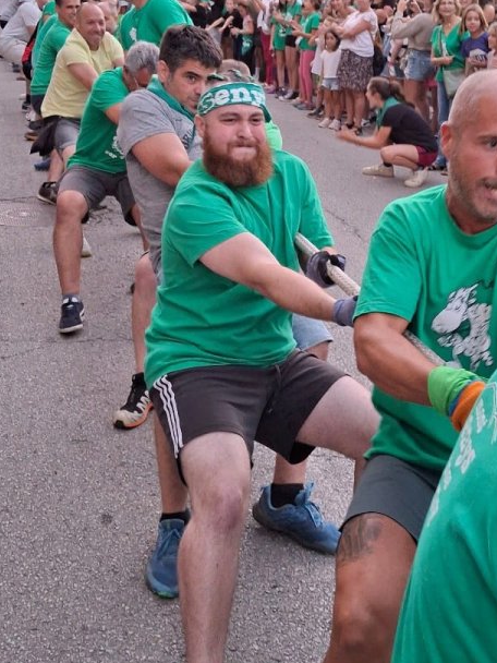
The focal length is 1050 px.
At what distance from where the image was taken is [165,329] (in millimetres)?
3338

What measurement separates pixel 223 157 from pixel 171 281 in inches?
17.0

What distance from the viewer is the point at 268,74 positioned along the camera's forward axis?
62.5 ft

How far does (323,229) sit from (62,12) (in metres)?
6.09

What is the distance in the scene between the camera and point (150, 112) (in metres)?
4.77

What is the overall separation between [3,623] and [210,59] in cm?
263

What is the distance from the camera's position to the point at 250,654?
3177 millimetres

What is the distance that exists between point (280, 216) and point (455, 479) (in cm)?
209

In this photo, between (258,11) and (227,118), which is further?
(258,11)

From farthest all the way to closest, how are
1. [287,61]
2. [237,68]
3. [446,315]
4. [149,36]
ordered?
[287,61] → [149,36] → [237,68] → [446,315]

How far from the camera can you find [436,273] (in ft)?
8.51

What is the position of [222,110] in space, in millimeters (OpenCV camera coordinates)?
(-82, -701, 3313)

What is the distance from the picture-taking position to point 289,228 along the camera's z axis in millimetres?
3507

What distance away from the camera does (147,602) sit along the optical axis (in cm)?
346

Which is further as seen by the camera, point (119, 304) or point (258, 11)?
point (258, 11)

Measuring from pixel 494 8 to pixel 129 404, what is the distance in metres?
8.29

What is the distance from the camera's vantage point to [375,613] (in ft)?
7.18

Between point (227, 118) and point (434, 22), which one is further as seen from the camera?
point (434, 22)

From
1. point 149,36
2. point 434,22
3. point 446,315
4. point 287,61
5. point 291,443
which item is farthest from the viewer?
point 287,61

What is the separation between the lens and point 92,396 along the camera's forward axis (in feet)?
16.9

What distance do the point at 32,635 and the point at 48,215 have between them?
5.88m

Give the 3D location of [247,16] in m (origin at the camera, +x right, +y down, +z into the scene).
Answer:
(-0.02, -5.72, 18.82)

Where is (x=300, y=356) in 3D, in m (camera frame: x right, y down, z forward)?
(0.17, 0.08, 3.42)
